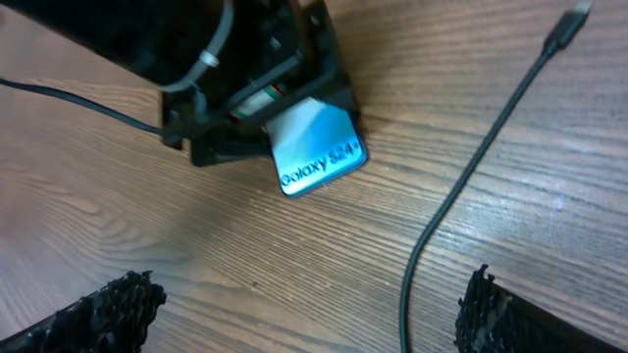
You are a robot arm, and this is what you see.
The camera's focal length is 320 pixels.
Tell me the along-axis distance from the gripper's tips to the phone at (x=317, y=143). It's 16.0 cm.
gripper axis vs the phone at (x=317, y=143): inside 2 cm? Yes.
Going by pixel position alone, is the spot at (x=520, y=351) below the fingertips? Yes.
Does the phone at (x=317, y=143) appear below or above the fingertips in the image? The phone at (x=317, y=143) appears above the fingertips in the image.
